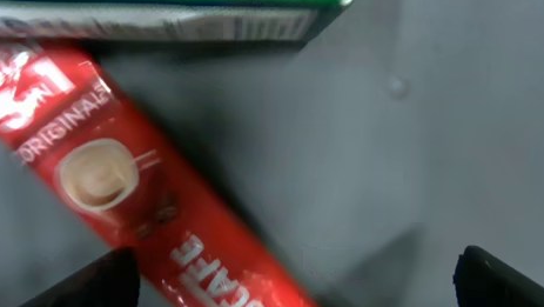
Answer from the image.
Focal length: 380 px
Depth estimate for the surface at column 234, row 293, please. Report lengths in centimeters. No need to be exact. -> about 10 cm
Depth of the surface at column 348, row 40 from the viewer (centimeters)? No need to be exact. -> about 10 cm
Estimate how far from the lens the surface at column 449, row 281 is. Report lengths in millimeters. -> about 124 mm
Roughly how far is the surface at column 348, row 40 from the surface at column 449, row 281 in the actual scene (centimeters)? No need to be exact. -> about 9 cm
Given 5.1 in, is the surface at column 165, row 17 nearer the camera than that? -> yep
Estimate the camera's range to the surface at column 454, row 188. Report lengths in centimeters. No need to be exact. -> about 11 cm
